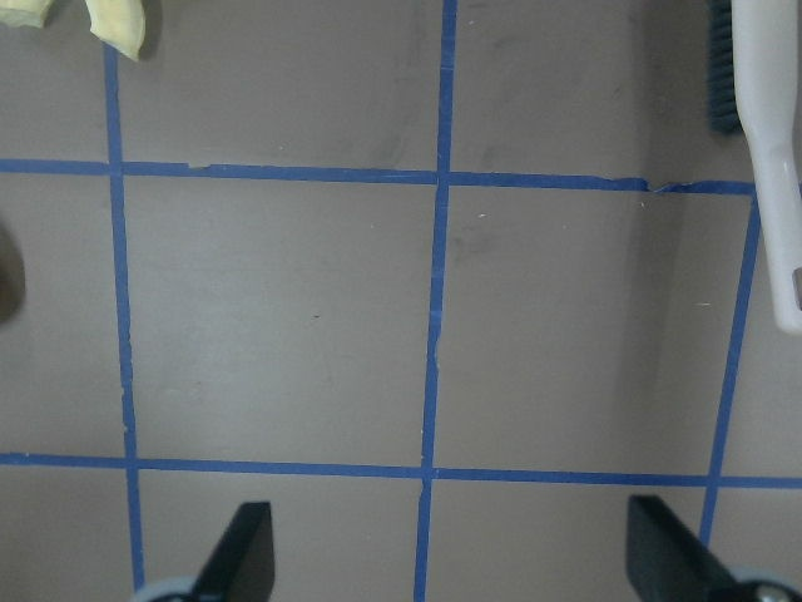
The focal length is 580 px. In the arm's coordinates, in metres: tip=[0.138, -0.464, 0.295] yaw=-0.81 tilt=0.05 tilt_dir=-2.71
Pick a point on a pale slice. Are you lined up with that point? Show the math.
Pale slice: pixel (118, 19)
Spot straight below the gripper: (425, 322)
Gap right in the image: about -0.204 m
Gap up in the image: about 0.218 m
Image right, in the arm's axes = (cos(yaw), sin(yaw)) = (cos(-0.81), sin(-0.81)) = (0.689, -0.724)
Image up, in the arm's axes = (-sin(yaw), cos(yaw)) = (0.724, 0.689)
Move = gap right * image right + gap up * image up = -0.204 * (0.689, -0.724) + 0.218 * (0.724, 0.689) = (0.017, 0.298) m
Target = tip + move = (0.138, -0.464) + (0.017, 0.298) = (0.155, -0.166) m
Distance to move = sqrt(0.017^2 + 0.298^2) = 0.298 m
Lined up (within 0.02 m)? 0.298 >= 0.02, so no
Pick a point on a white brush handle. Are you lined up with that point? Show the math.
White brush handle: pixel (765, 24)
Spot straight below the gripper: (425, 322)
Gap right in the image: about 0.216 m
Gap up in the image: about 0.200 m
Image right, in the arm's axes = (cos(yaw), sin(yaw)) = (cos(-0.81), sin(-0.81)) = (0.689, -0.724)
Image up, in the arm's axes = (-sin(yaw), cos(yaw)) = (0.724, 0.689)
Move = gap right * image right + gap up * image up = 0.216 * (0.689, -0.724) + 0.200 * (0.724, 0.689) = (0.294, -0.019) m
Target = tip + move = (0.138, -0.464) + (0.294, -0.019) = (0.432, -0.483) m
Distance to move = sqrt(0.294^2 + (-0.019)^2) = 0.295 m
Lined up (within 0.02 m)? 0.295 >= 0.02, so no
